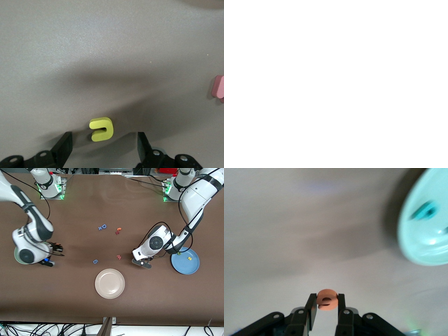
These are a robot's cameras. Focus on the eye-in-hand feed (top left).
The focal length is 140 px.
[INFO] camera depth of the small yellow-green foam arch letter at x=101, y=129: 5.9 inches
[INFO] pixel x=142, y=115-pixel x=85, y=13 closer to camera: Pixel x=85, y=13
[INFO] range to pixel x=163, y=26: 5.4 inches
[INFO] pixel x=134, y=48 distance from viewpoint: 5.5 inches
[INFO] camera range to pixel x=179, y=78: 5.9 inches
[INFO] distance from camera to pixel x=192, y=96: 6.0 inches
[INFO] straight-line distance pixel x=192, y=96 to the small yellow-green foam arch letter at x=101, y=129: 4.3 inches
[INFO] pixel x=77, y=103 depth value: 5.6 inches
